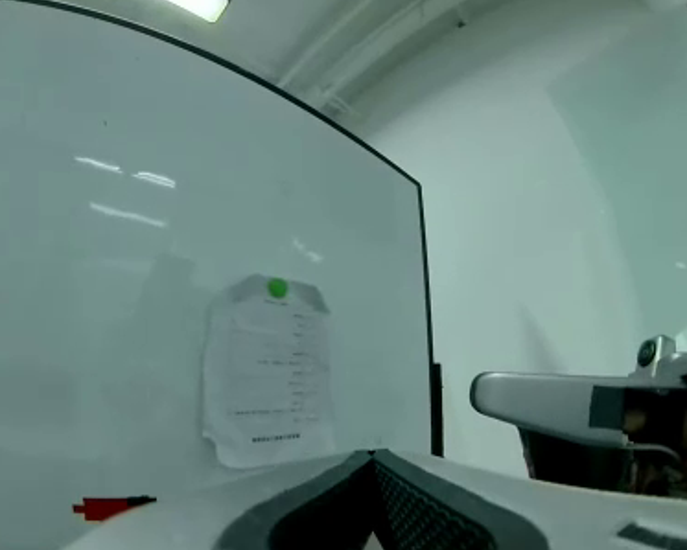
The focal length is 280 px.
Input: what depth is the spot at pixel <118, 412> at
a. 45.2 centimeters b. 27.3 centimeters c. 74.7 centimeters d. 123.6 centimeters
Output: b. 27.3 centimeters
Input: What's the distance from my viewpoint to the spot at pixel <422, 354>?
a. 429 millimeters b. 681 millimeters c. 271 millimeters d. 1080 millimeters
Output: b. 681 millimeters
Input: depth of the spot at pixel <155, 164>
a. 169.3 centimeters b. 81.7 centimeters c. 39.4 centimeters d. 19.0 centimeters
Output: c. 39.4 centimeters
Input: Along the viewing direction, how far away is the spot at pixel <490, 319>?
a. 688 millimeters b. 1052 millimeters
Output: b. 1052 millimeters
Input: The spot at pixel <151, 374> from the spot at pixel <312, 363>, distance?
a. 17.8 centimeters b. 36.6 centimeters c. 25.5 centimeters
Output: c. 25.5 centimeters
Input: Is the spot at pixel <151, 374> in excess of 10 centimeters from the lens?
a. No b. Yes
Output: b. Yes
